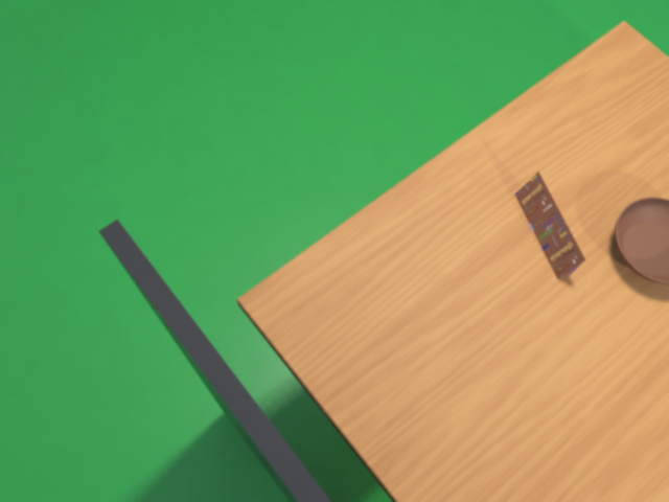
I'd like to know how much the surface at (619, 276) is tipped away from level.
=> about 0 deg
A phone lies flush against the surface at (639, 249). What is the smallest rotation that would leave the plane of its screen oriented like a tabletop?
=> about 0 deg
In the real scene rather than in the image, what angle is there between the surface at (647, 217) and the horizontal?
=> about 36 deg
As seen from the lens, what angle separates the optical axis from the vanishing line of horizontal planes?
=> about 67 deg
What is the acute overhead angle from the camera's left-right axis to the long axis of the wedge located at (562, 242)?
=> about 71 deg
